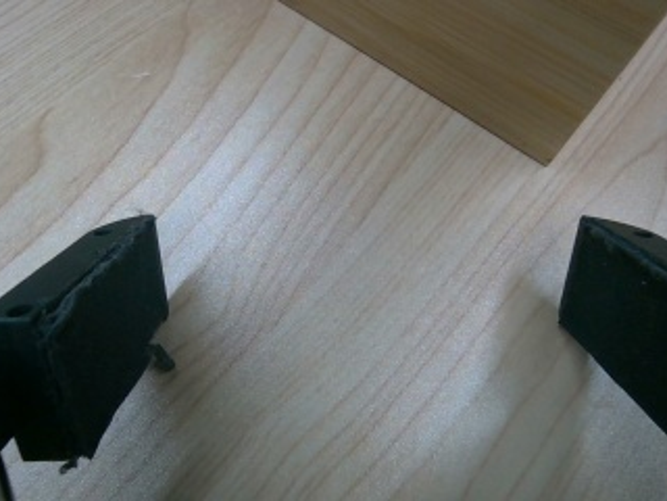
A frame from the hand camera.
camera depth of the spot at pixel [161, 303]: 9.4 cm.
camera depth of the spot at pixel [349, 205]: 10.9 cm.
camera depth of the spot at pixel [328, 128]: 11.8 cm.
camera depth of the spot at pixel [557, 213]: 10.8 cm.
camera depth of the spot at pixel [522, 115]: 10.7 cm.
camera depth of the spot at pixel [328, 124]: 11.8 cm.
